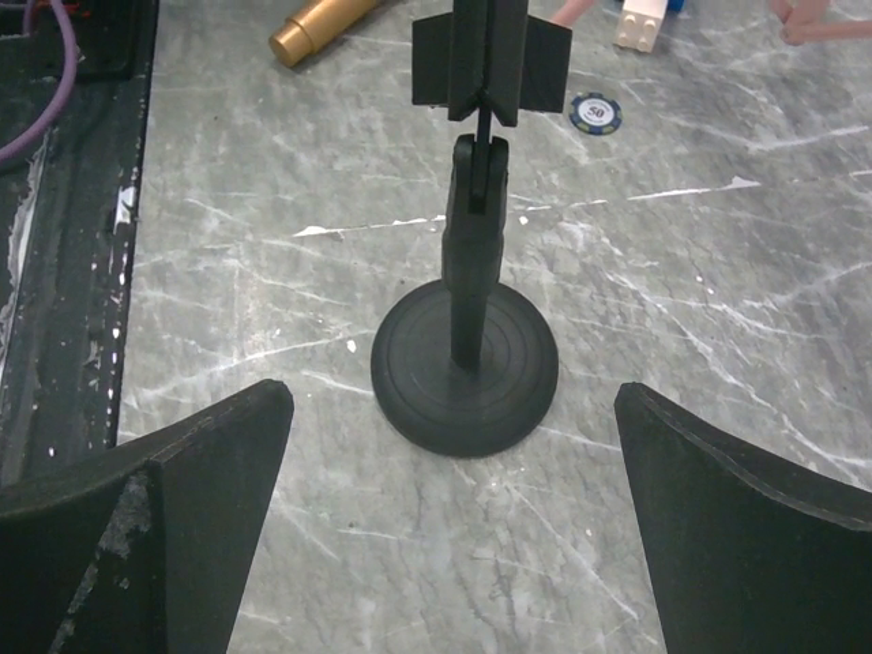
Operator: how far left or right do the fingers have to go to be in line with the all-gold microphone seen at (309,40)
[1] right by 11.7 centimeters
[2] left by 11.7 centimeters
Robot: 2
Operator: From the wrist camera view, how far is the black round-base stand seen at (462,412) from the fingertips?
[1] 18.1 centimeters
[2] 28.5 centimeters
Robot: 1
